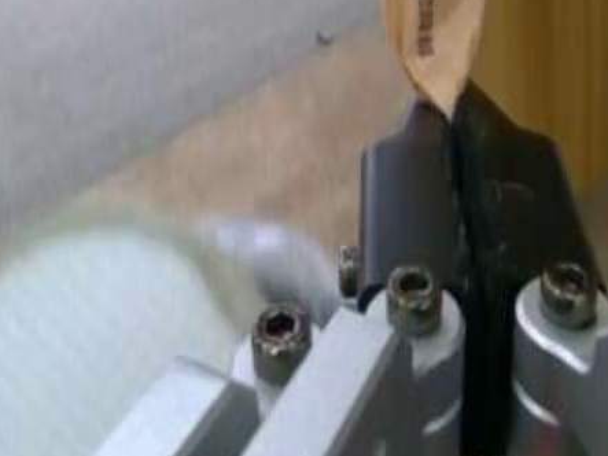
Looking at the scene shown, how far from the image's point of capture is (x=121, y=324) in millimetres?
142

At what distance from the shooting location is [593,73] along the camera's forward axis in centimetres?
73.5

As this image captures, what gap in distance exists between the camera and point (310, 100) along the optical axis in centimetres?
110.1

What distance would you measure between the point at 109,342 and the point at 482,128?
80mm

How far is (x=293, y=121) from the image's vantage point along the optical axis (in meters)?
1.074

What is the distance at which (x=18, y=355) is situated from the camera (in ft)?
0.472

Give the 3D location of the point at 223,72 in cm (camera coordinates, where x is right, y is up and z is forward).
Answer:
(-14.7, 21.9, 125.4)

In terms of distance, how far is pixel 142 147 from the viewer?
3.724ft

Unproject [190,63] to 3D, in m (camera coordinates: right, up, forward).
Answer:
(-0.217, 0.241, 1.316)

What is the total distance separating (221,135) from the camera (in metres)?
1.093

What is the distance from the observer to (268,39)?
4.317 feet

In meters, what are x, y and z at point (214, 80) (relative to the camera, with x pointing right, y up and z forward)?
(-0.160, 0.205, 1.243)

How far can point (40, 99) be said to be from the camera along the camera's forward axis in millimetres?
1363
